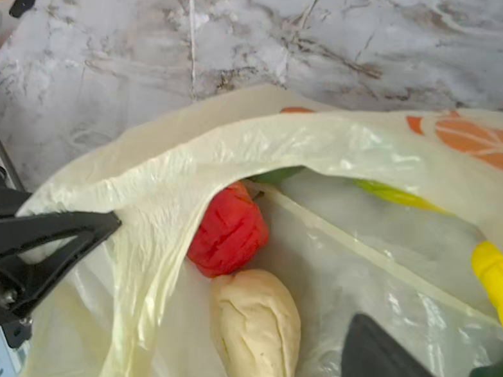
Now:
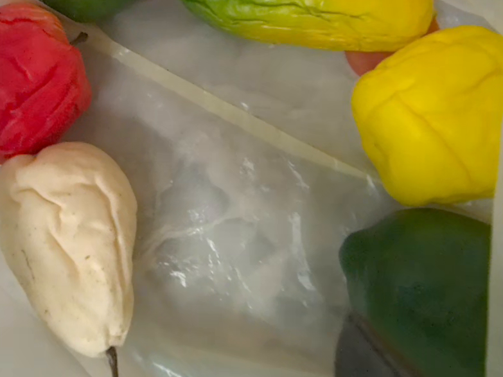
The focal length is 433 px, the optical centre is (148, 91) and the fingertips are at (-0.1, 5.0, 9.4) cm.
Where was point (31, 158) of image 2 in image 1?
[230, 279]
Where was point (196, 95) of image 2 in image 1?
[349, 241]
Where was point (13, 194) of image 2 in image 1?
[218, 302]
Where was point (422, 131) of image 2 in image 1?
out of view
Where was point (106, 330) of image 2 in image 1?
out of view
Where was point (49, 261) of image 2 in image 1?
[239, 351]
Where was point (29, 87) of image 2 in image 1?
[227, 231]
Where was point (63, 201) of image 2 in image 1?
[248, 314]
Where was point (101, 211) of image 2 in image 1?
[271, 325]
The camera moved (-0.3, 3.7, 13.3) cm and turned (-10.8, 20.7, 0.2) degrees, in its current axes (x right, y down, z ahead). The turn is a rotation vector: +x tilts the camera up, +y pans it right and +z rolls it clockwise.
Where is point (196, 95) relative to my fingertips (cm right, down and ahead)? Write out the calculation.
In image 1: (349, 241)
Lens distortion: small, but non-square pixels can throw off triangulation
Depth by eye ≈ 23.8 cm
Right of the camera = (x - centre x) · depth / focal length = (196 - 148) · 23.8 / 433 = 2.6 cm
Down from the camera = (y - centre y) · depth / focal length = (95 - 91) · 23.8 / 433 = 0.2 cm
Offset = (right, down, depth) - fingertips = (2.6, 0.2, 23.8) - (-0.1, 5.0, 9.4) = (2.7, -4.8, 14.4) cm
Would closing now pinch that exact spot? no
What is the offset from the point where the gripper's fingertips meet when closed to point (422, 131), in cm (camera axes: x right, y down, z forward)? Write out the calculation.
In image 1: out of view, so can't triangulate
Depth by eye ≈ 16.3 cm
Right of the camera = (x - centre x) · depth / focal length = (422 - 148) · 16.3 / 433 = 10.3 cm
Down from the camera = (y - centre y) · depth / focal length = (131 - 91) · 16.3 / 433 = 1.5 cm
Offset = (right, down, depth) - fingertips = (10.3, 1.5, 16.3) - (-0.1, 5.0, 9.4) = (10.4, -3.5, 6.9) cm
Would closing now pinch that exact spot? no
